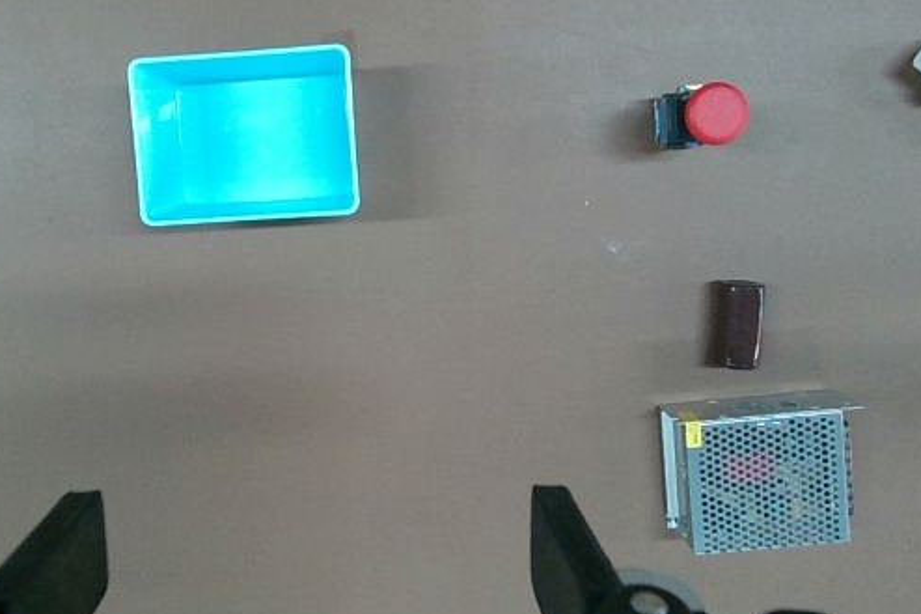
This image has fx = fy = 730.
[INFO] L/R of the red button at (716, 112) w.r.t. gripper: Right.
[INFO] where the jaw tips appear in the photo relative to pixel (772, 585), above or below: Above.
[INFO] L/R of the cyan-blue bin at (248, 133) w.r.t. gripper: Left.
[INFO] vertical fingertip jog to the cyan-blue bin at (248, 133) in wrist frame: Up: 10cm.
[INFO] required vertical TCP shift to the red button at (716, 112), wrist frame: Up: 11cm.
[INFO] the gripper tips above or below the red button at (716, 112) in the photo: Below.
